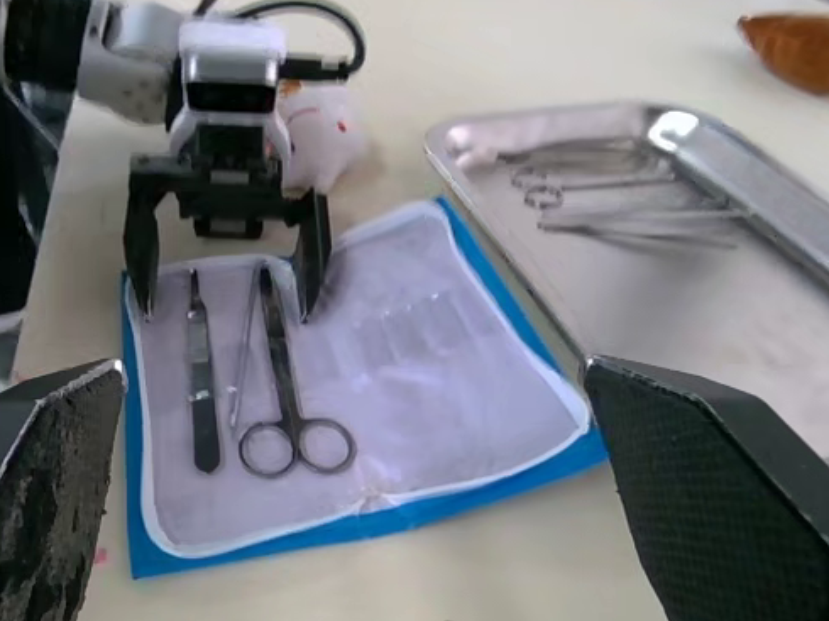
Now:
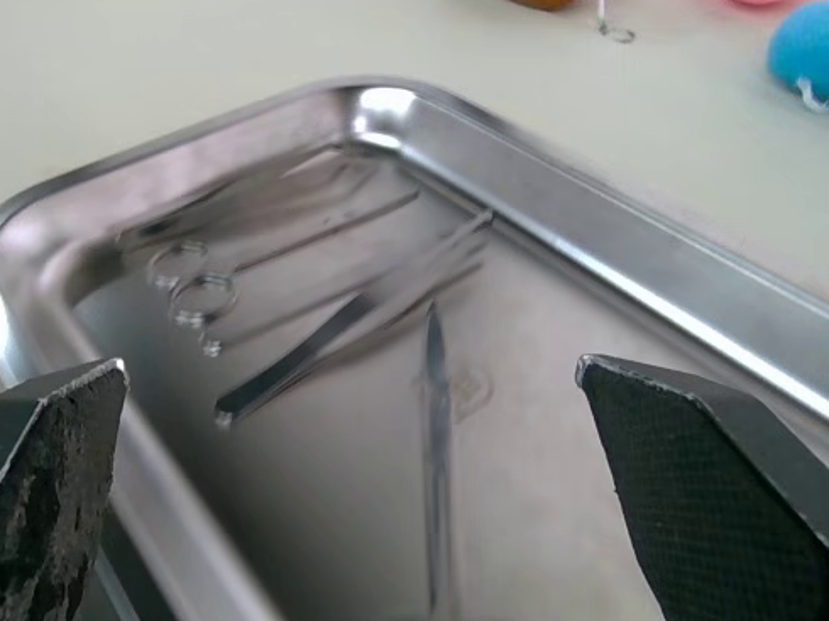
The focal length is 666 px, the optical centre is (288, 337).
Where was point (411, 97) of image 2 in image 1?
[696, 122]
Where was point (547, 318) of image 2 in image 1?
[748, 258]
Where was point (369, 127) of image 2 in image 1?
[660, 135]
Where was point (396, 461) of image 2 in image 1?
[643, 287]
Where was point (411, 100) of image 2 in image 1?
[695, 124]
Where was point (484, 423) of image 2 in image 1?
[696, 288]
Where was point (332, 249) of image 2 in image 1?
[621, 194]
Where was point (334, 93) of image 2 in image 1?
[642, 109]
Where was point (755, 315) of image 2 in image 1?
out of view
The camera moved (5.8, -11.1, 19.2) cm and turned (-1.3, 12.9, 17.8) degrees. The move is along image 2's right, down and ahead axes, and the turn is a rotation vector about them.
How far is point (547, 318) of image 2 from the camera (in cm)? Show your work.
In image 1: (748, 258)
Lens distortion: too large to triangulate
Estimated depth ≈ 22.3 cm
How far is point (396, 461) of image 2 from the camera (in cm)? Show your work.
In image 1: (643, 287)
Lens distortion: small
With the camera's turn undone = (643, 287) rotated by (1.3, -12.9, -17.8) degrees = (440, 201)
Parallax in y = 201 − 461 = -260 px
Pixels from centre = 201 − 337 = -136 px
Depth = (focal length × move down − pixels from centre × move ahead) ÷ parallax = (666 × (-11.1) − (-136) × 19.2) ÷ (-260) = (-7392.6 − (-2611.2)) ÷ (-260) = -4781.4 ÷ (-260) = 18.4 cm
